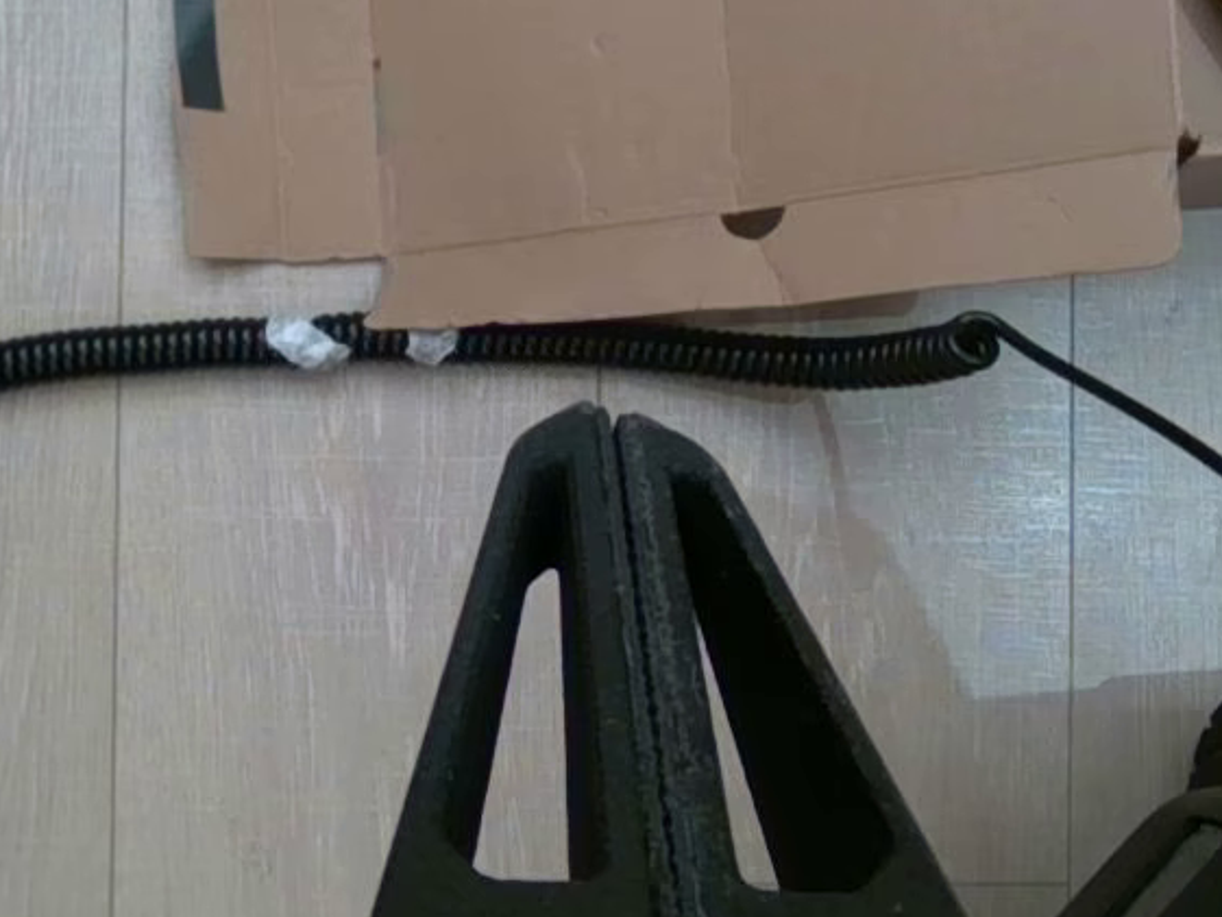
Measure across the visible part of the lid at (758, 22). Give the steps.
Physical span ≈ 39.6 cm
Endpoints: (173, 22), (1177, 22)
Span in pixels = 1177 − 173 = 1004 px
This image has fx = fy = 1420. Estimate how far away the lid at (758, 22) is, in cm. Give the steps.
Distance from the camera = focal length × physical span / span in pixels = 1420 × 39.6 / 1004 = 56.0 cm
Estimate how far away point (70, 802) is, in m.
0.609
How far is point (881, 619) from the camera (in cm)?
61.0
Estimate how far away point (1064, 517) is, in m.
0.611
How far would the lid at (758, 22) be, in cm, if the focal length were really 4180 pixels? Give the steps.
Distance from the camera = focal length × physical span / span in pixels = 4180 × 39.6 / 1004 = 164.9 cm
